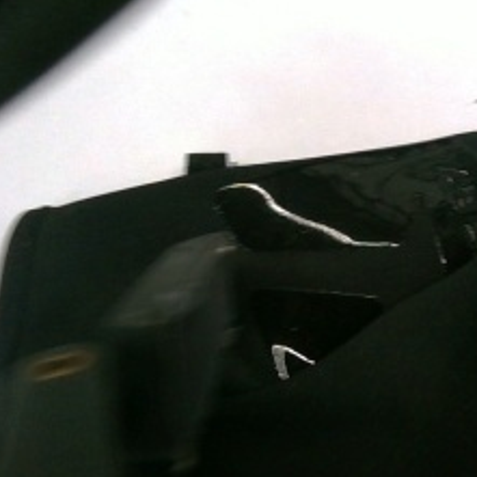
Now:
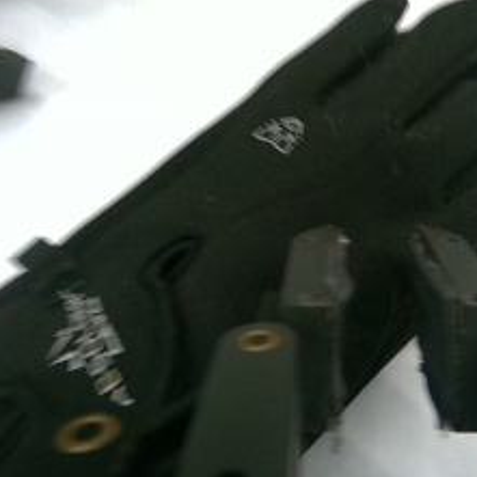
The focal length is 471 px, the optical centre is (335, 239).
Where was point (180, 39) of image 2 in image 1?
out of view
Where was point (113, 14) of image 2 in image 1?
out of view
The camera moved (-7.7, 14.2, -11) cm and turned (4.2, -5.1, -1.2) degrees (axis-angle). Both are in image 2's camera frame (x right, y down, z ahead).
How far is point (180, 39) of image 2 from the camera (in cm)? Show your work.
Same point in image 1: out of view, so can't triangulate
Depth ≈ 21.8 cm
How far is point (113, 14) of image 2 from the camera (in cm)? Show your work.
Same point in image 1: out of view, so can't triangulate
Depth ≈ 23.1 cm
